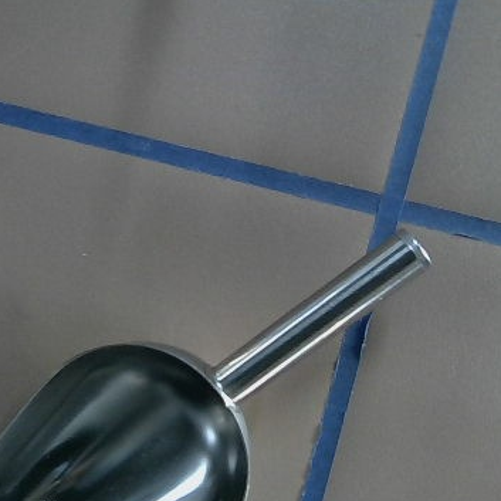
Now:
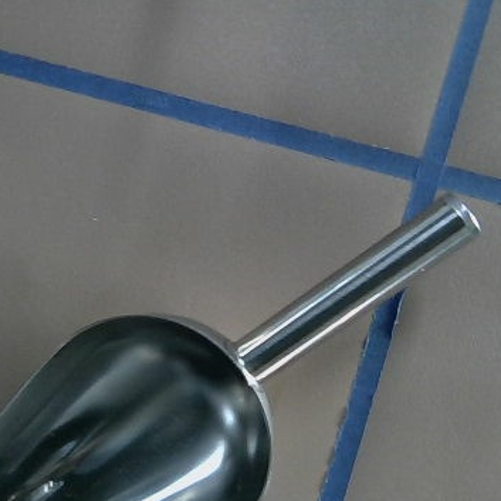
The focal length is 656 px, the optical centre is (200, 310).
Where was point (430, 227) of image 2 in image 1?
[386, 260]
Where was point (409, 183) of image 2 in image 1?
[372, 217]
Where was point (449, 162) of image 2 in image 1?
[408, 197]
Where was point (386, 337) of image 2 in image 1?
[355, 358]
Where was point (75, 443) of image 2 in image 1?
[68, 464]
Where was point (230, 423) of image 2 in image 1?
[212, 442]
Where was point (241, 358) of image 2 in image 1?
[219, 382]
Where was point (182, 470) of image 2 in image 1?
[168, 486]
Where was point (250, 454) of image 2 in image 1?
[231, 471]
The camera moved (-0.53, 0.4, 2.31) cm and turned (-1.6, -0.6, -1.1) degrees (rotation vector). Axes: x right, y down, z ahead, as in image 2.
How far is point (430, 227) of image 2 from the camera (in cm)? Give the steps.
Match in image 1: (386, 260)
Lens distortion: small
Without the rotation = (386, 260) rotated by (1.6, 0.6, 1.1) degrees = (395, 245)
Parallax in x = 395 - 430 = -35 px
Pixels from centre = 395 - 200 = 195 px
Depth = (focal length * move right - pixels from centre * move ahead) / parallax = (656 * (-0.53) - 195 * 2.31) / (-35) = (-347.68 - 450.45) / (-35) = -798.13 / (-35) = 22.8 cm
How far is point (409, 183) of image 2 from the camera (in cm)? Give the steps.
Match in image 1: (372, 217)
Lens distortion: small
Without the rotation = (372, 217) rotated by (1.6, 0.6, 1.1) degrees = (382, 201)
Parallax in x = 382 - 409 = -27 px
Pixels from centre = 382 - 200 = 182 px
Depth = (focal length * move right - pixels from centre * move ahead) / parallax = (656 * (-0.53) - 182 * 2.31) / (-27) = (-347.68 - 420.42) / (-27) = -768.1 / (-27) = 28.4 cm
